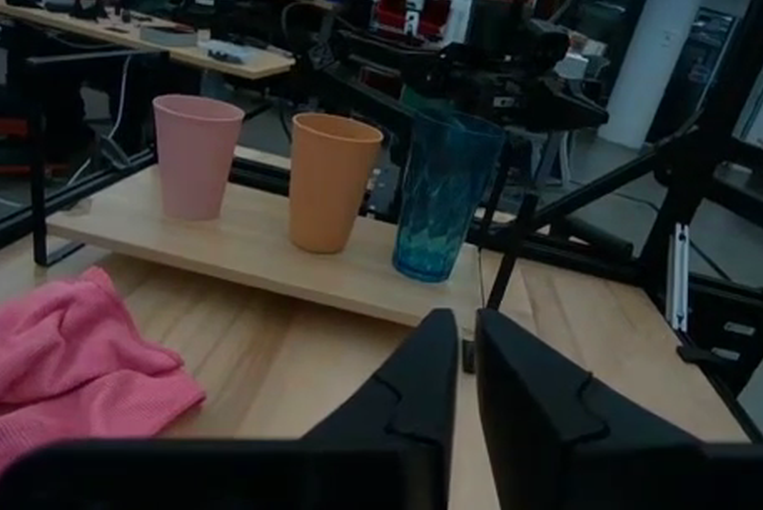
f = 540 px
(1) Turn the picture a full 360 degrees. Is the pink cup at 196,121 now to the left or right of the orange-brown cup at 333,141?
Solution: Left.
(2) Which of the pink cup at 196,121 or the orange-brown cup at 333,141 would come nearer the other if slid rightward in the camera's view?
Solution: The pink cup.
